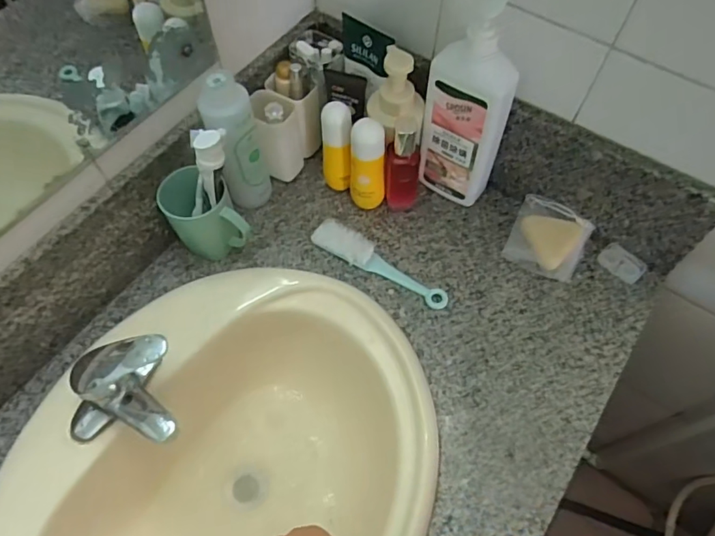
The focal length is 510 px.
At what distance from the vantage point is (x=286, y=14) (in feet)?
2.455

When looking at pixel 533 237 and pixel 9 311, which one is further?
pixel 533 237

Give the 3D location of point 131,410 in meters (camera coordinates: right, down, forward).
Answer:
(-0.249, 0.157, 0.567)

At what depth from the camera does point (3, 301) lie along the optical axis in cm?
54.3

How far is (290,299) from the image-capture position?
25.98 inches

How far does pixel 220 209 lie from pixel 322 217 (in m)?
0.159

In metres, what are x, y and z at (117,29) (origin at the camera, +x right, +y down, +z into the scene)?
(-0.425, -0.421, 0.909)

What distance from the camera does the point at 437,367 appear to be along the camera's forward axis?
2.079ft

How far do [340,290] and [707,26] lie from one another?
1.705ft

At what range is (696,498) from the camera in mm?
1008

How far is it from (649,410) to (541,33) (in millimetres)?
732

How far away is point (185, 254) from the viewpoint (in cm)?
72.5

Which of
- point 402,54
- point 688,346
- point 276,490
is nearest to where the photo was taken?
point 402,54

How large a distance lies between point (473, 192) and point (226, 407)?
44.7 centimetres

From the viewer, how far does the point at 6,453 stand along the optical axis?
23.04 inches

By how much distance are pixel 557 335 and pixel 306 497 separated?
38.8 centimetres

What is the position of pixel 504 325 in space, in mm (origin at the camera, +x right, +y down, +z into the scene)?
(188, 74, 658)

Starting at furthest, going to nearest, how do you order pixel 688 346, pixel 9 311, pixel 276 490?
pixel 688 346, pixel 276 490, pixel 9 311

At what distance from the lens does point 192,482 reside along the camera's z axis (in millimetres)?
672

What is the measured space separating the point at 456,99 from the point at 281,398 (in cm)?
44.0

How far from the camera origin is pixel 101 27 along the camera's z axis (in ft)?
2.982

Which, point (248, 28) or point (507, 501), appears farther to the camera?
point (248, 28)

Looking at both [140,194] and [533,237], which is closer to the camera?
[140,194]
